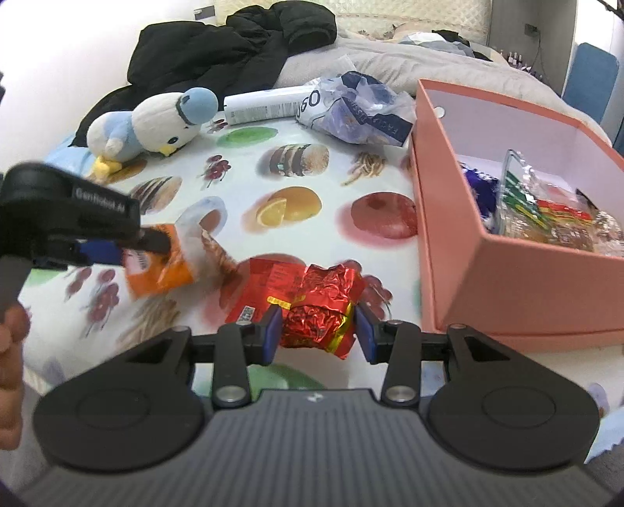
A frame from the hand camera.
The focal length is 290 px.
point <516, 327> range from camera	15.6 cm
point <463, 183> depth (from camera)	15.0 cm
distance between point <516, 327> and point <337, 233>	19.5 cm
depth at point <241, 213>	32.7 cm
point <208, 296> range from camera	24.2 cm
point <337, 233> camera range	29.9 cm
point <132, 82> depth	54.5 cm
